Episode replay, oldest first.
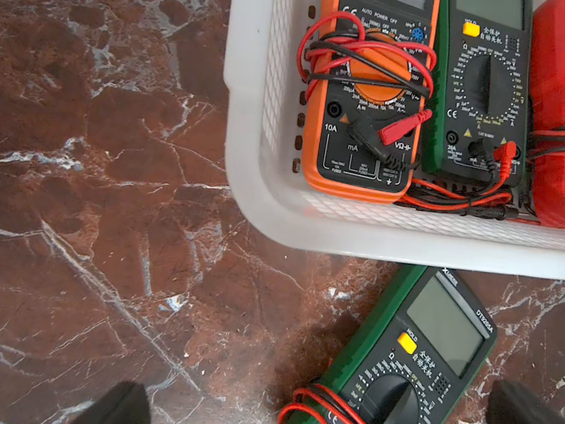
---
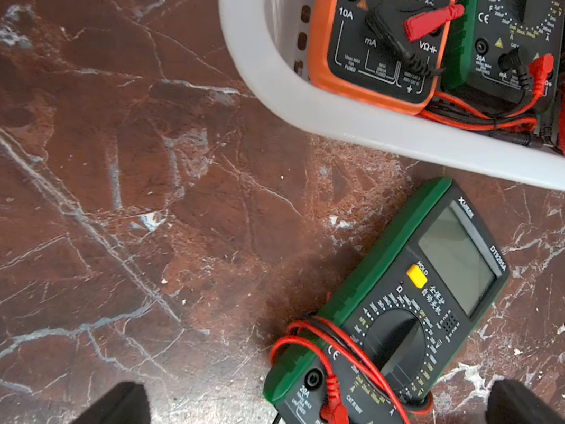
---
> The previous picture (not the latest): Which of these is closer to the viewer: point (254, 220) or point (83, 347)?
point (254, 220)
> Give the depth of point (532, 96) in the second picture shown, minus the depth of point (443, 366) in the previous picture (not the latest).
-38 millimeters
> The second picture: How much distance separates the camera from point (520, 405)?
78 millimeters
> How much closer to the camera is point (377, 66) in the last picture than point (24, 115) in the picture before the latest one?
49 millimeters
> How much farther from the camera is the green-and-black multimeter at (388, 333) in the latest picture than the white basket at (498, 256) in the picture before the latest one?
33 millimeters
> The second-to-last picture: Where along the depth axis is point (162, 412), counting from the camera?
240 millimeters
